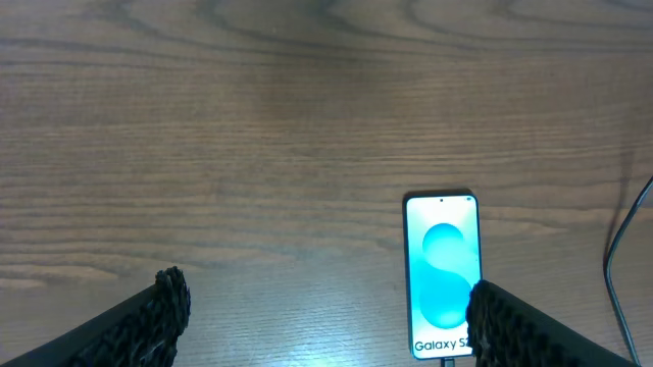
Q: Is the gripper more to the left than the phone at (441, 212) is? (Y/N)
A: Y.
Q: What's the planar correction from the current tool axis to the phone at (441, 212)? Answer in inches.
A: Right by 4.4 inches, down by 3.8 inches.
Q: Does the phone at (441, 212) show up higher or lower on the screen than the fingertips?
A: Higher.
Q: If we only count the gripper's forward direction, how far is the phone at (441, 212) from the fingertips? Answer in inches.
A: Around 8.2 inches.
